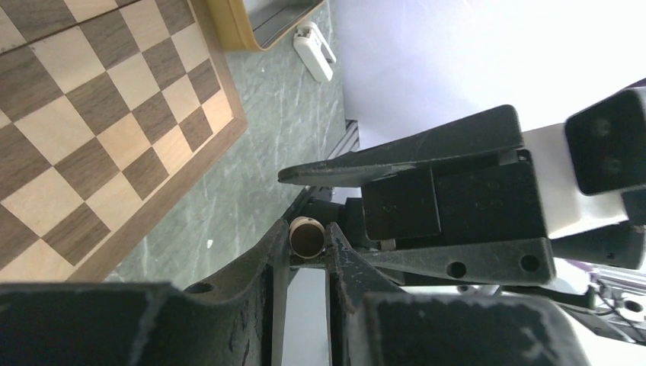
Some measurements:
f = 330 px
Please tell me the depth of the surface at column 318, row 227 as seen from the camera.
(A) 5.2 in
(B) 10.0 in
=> (A)
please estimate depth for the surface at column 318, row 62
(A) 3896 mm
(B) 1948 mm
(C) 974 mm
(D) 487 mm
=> (D)
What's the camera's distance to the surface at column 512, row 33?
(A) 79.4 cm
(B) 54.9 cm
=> (B)
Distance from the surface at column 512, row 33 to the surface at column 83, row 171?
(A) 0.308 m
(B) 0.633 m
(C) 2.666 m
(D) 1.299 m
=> (B)
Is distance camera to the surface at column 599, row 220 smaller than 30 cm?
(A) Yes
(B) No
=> (A)
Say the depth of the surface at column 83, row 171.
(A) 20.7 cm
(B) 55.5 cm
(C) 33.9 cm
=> (A)
